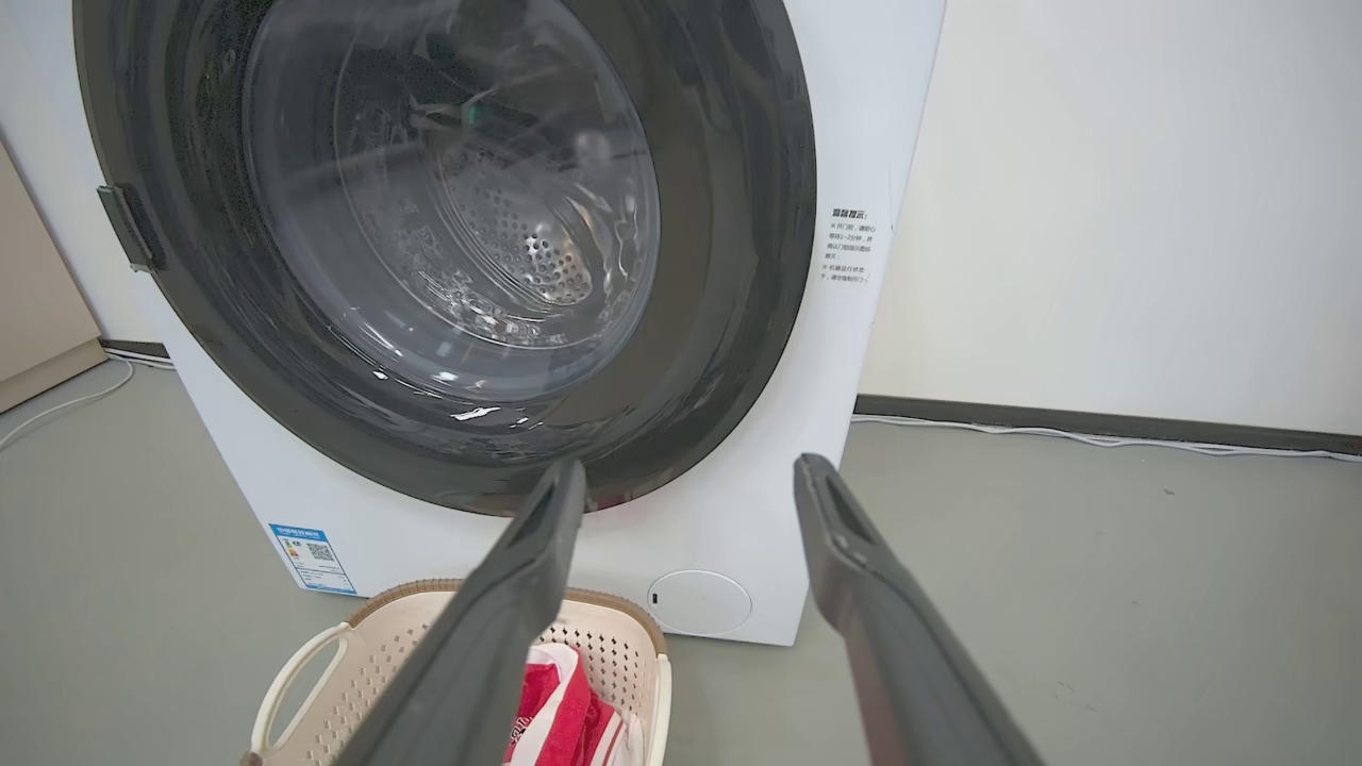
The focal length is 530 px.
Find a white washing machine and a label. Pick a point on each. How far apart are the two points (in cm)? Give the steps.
White washing machine: pixel (503, 219), depth ≈ 42.0 cm
Label: pixel (844, 267), depth ≈ 37.6 cm
Gap across the image ≈ 26.3 cm
Depth gap = 42.0 - 37.6 = 4.4 cm
Straight-line distance = √(gap across the image² + depth gap²) = √(26.3² + 4.4²) = 26.7 cm
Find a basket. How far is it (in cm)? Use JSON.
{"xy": [602, 626], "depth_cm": 51.0}
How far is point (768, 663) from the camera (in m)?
0.610
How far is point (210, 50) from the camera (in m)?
0.320
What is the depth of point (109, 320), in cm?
113.8
